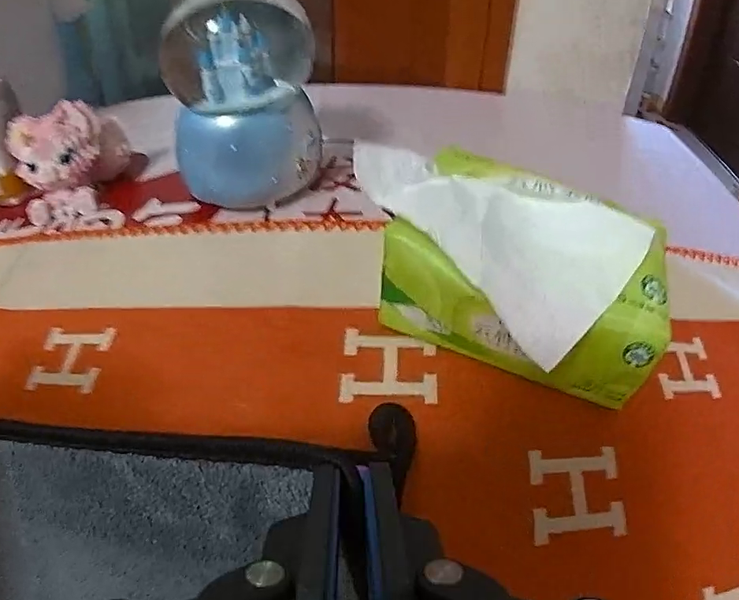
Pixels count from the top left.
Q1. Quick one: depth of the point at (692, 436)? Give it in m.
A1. 0.205 m

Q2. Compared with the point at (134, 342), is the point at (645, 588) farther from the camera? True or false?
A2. False

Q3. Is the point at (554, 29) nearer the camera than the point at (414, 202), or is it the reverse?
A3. The point at (414, 202)

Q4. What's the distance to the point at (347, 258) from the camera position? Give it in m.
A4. 0.285 m

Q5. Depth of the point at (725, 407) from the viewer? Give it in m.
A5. 0.217 m

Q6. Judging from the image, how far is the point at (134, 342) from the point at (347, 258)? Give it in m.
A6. 0.131 m

